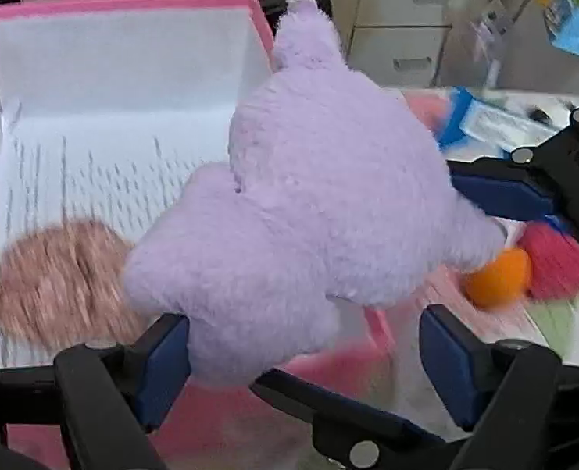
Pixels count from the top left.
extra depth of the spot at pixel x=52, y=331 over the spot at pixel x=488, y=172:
0.11 m.
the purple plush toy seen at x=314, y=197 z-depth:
0.15 m.
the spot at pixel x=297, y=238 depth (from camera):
0.15 m.
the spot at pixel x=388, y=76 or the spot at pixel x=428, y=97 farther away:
The spot at pixel x=388, y=76.
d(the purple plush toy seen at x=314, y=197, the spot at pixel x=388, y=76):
1.30 m.
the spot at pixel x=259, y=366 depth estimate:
0.15 m.
